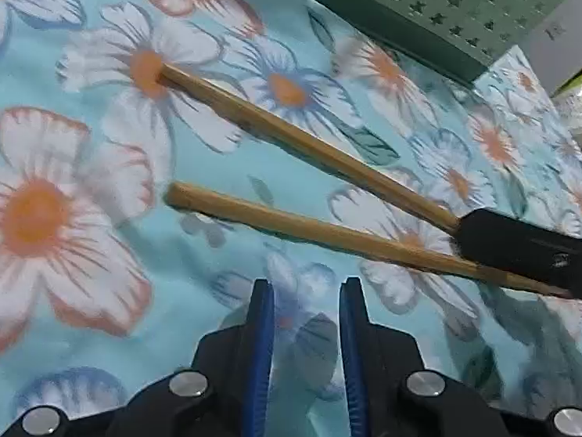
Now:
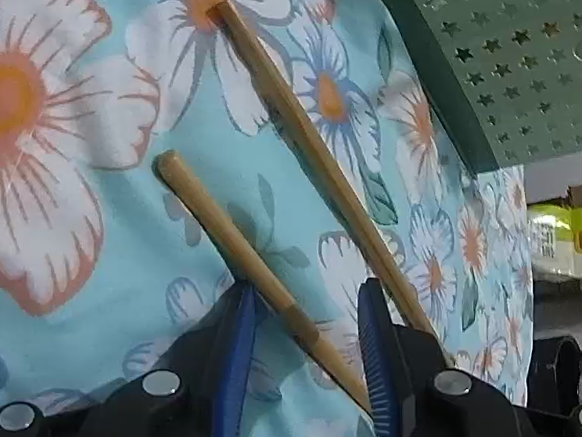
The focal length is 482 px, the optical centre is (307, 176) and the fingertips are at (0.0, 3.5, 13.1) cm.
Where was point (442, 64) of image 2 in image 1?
[382, 10]
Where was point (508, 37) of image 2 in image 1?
out of view
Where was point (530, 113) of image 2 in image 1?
[482, 9]
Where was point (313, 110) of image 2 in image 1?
[276, 107]
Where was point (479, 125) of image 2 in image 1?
[446, 42]
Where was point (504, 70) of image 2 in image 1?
out of view
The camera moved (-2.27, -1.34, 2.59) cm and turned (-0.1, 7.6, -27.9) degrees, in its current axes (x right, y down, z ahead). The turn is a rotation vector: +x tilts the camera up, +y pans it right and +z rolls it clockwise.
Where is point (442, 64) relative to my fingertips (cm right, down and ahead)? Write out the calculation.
Same point in image 1: (382, 10)
Lens distortion: small
Without the rotation = (382, 10) rotated by (0.1, -7.6, 27.9) degrees = (387, 51)
Disparity in x = 387 - 442 = -55 px
Pixels from centre = 387 - 307 = 80 px
Depth = (focal length · move right - pixels from centre · move ahead) / disparity = (482 · (-2.27) - 80 · 2.59) / (-55) = (-1094.14 - 207.2) / (-55) = -1301.34 / (-55) = 23.7 cm
Right of the camera ≈ 6.9 cm
Down from the camera ≈ -5.7 cm
Offset = (right, down, depth) - fingertips = (6.9, -5.7, 23.7) - (0.0, 3.5, 13.1) = (6.9, -9.2, 10.6) cm
If I closed now, would that point be between the fingertips? no
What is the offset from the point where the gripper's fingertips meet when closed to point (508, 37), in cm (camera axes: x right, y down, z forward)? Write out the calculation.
Same point in image 1: out of view, so can't triangulate
Estimated depth ≈ 22.1 cm
Right of the camera ≈ 10.1 cm
Down from the camera ≈ -7.0 cm
Offset = (right, down, depth) - fingertips = (10.1, -7.0, 22.1) - (0.0, 3.5, 13.1) = (10.1, -10.5, 9.0) cm
If I closed now, would that point be between the fingertips? no
